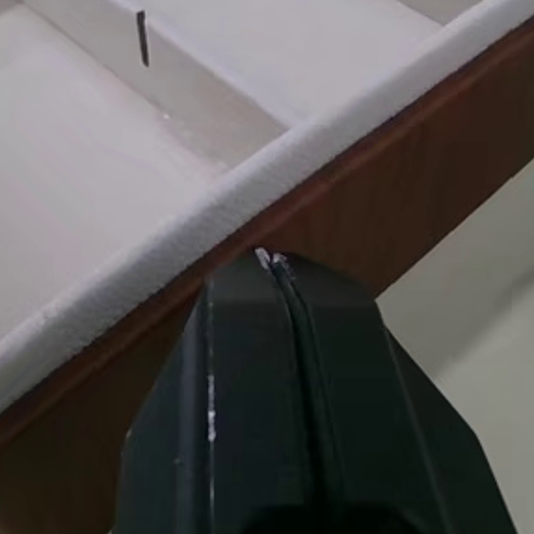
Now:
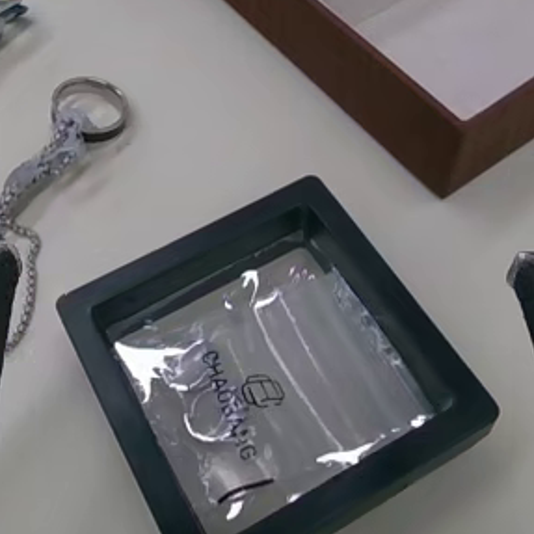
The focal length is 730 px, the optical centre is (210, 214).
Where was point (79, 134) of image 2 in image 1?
out of view
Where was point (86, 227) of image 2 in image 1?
out of view
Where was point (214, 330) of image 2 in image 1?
out of view
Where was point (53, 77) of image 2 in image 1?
out of view
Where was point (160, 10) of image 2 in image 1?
out of view
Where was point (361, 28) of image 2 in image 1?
out of view
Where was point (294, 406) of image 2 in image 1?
out of view
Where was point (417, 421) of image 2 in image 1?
out of view
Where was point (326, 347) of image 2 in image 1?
out of view
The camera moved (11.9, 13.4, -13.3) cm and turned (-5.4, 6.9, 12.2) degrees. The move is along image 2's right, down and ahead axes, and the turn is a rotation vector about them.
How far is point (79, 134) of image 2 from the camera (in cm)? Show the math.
Same point in image 1: out of view, so can't triangulate
Depth: about 19.6 cm
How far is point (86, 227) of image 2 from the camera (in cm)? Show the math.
Same point in image 1: out of view, so can't triangulate
Depth: about 19.2 cm
